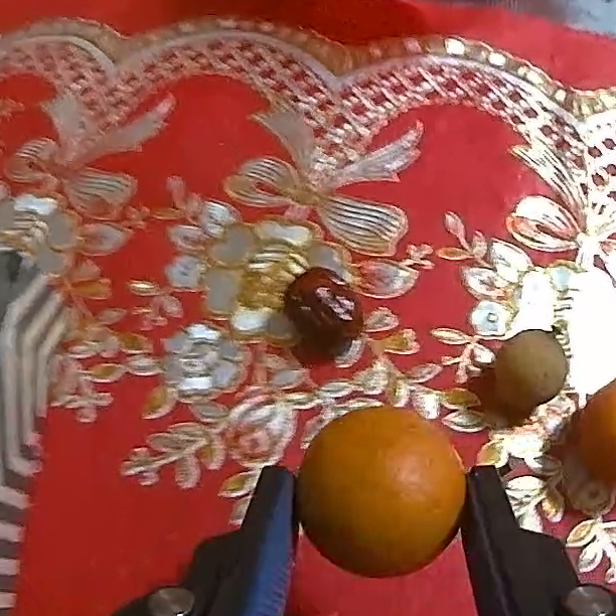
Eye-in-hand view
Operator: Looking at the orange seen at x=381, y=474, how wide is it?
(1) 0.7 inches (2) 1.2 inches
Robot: (2)
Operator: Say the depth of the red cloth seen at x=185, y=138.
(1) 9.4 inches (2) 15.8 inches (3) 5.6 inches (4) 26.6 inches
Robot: (1)
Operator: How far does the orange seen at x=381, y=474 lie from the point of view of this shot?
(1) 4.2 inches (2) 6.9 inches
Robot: (1)
